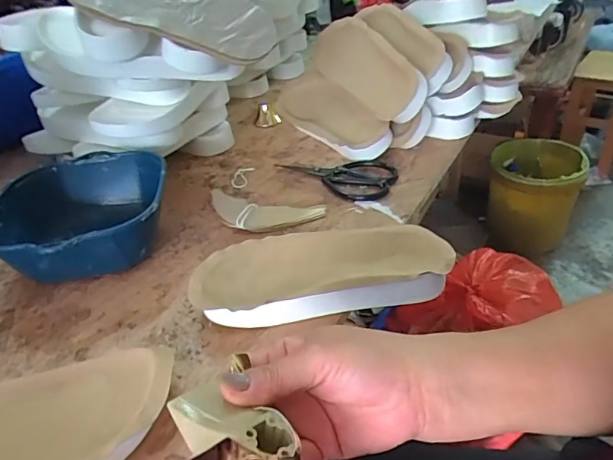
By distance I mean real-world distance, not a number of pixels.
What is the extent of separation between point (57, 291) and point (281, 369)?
0.344 metres

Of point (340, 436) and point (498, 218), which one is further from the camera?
point (498, 218)

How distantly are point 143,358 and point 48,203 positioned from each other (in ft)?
0.942

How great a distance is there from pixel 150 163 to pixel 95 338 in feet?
0.774

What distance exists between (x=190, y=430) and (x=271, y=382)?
0.155 ft

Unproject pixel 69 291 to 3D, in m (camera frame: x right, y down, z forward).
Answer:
(-0.251, 0.065, 0.487)

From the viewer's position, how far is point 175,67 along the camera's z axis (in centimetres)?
53.0

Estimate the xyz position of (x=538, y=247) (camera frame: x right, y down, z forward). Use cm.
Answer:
(73.9, 5.4, 149.2)

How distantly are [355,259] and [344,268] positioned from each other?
0.017m

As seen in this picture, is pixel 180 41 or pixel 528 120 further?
pixel 528 120

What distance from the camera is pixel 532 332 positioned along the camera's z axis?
329mm

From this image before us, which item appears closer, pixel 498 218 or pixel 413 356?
pixel 413 356

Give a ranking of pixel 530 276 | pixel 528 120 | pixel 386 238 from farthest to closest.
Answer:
pixel 528 120 → pixel 530 276 → pixel 386 238

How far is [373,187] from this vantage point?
0.602 metres

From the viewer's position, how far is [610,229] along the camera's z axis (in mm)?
1572

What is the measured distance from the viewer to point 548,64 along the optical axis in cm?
159.4

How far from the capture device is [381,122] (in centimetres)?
63.9

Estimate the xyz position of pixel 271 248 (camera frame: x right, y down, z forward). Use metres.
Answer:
(-0.036, 0.019, 0.477)

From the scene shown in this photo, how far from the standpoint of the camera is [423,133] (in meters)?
0.669

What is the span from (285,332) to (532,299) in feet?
2.676

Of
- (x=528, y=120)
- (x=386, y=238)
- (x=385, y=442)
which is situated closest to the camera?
(x=385, y=442)

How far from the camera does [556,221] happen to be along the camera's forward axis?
1438 millimetres

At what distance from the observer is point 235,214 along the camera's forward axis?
1.891 feet
